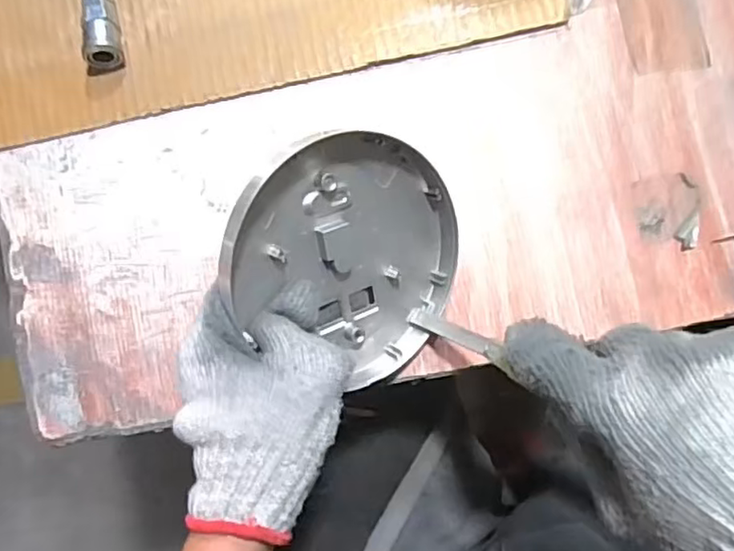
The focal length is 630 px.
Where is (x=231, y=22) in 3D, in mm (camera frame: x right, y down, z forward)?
(-85, -159, 393)

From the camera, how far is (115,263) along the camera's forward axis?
38.7 cm

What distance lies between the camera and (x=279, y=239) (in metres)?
0.319

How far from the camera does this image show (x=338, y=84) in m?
0.390

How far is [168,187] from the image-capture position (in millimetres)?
389

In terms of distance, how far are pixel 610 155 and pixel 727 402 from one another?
198mm

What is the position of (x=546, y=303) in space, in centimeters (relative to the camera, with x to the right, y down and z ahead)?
(10.6, 1.6, 37.7)

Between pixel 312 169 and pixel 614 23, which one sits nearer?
pixel 312 169

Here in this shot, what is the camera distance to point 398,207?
354mm

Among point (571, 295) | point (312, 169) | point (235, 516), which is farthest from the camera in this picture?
point (571, 295)

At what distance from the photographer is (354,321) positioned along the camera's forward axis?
0.357m

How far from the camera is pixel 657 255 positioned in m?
0.376

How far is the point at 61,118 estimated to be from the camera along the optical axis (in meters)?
0.393

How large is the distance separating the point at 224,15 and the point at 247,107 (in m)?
0.060

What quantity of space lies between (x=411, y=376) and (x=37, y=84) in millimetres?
298

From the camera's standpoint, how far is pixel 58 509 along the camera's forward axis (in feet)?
3.302

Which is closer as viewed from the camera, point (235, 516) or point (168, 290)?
point (235, 516)

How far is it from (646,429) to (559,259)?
0.165 meters

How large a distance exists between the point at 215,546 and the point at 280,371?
87 mm

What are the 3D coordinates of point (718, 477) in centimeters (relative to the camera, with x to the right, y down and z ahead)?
(11.7, 6.7, 21.6)

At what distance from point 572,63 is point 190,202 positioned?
0.248m

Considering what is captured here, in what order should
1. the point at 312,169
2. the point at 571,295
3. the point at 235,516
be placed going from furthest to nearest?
the point at 571,295, the point at 312,169, the point at 235,516
